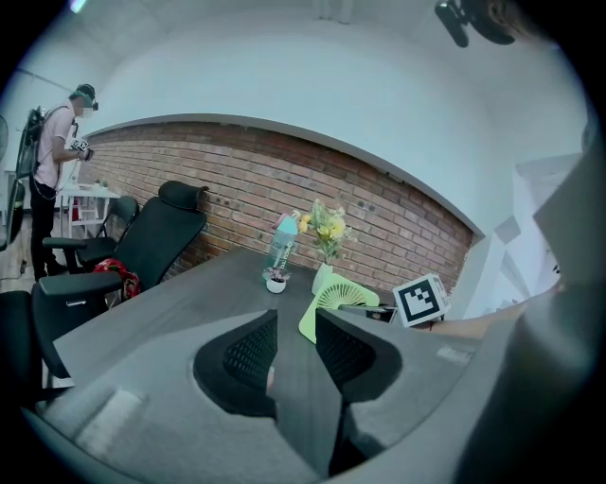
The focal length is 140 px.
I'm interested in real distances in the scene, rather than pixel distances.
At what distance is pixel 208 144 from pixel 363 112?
93.6 cm

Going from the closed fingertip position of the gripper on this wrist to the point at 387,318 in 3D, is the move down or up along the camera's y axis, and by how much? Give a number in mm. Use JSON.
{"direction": "down", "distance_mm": 83}

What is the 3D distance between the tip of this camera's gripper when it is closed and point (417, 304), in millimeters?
185

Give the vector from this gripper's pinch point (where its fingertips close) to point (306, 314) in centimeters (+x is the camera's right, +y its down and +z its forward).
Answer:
(0.5, 12.7, 21.3)

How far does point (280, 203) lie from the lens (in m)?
0.778

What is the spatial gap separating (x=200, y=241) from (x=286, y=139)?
0.821 m

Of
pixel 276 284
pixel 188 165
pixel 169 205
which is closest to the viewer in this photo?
pixel 276 284

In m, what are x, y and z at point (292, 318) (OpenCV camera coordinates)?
(-0.025, 0.213, 0.361)

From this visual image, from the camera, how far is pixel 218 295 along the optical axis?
1.107 feet

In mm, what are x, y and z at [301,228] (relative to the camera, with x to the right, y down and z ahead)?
(1, -44, 514)

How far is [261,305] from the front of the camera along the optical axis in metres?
0.369

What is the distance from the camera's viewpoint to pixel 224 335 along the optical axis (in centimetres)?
6.5

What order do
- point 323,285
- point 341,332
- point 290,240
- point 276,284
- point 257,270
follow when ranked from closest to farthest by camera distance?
point 341,332, point 323,285, point 276,284, point 290,240, point 257,270

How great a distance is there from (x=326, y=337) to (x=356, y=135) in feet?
2.681

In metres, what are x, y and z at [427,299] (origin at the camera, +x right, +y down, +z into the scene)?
(0.190, 0.089, 0.165)

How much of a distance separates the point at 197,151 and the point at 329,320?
1.148 metres

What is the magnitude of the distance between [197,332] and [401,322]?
255 millimetres

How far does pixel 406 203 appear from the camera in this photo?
0.767 m

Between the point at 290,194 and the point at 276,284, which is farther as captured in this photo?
the point at 290,194

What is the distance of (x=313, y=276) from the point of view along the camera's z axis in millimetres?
720

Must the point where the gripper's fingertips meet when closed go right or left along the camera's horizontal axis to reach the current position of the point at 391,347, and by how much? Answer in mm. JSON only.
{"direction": "right", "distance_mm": 36}

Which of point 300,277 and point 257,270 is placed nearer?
point 257,270

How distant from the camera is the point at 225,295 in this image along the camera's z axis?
0.352 m

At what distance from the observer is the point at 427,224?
78.2 cm

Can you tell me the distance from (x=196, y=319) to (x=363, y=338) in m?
0.327

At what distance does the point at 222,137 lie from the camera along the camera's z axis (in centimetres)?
71.9

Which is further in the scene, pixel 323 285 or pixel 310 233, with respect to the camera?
pixel 310 233
